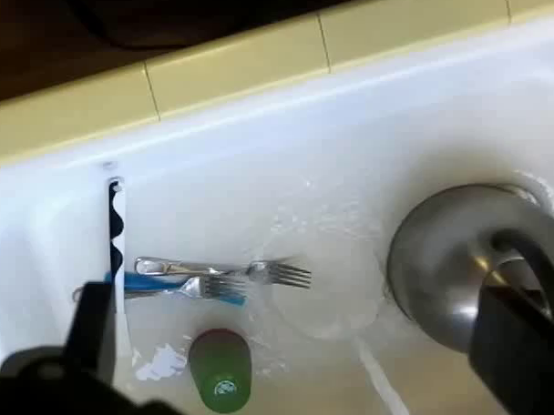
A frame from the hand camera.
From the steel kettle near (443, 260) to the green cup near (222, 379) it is 11.0 in.
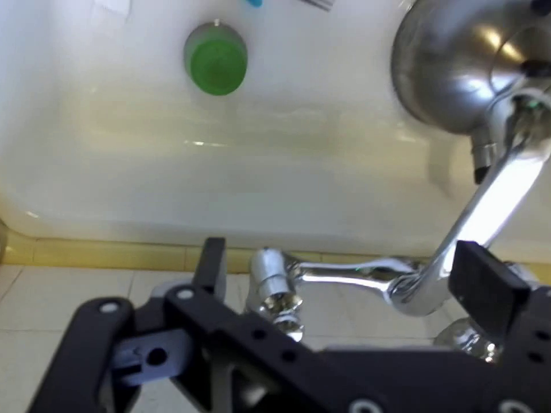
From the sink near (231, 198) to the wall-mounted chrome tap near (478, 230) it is 12.6 in.
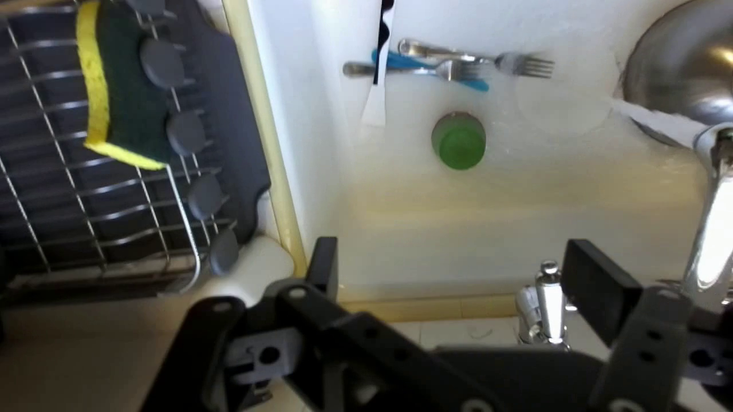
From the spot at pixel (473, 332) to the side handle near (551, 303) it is 8.5 in.
